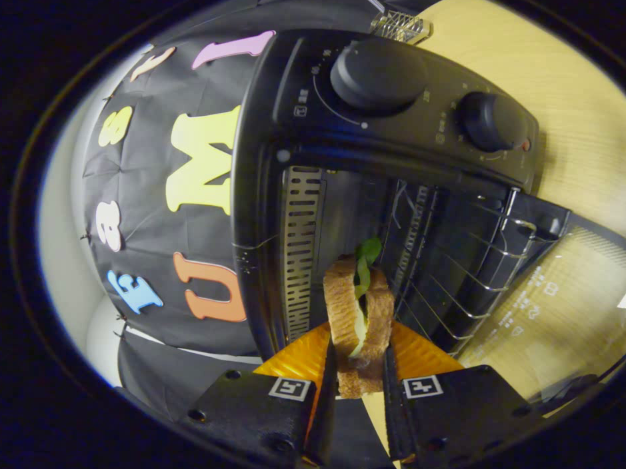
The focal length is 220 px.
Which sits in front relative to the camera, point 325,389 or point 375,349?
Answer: Point 325,389
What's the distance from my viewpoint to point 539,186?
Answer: 7.8 centimeters
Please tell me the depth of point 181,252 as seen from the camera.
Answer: 65.4 centimeters
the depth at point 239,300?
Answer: 69.5 centimeters
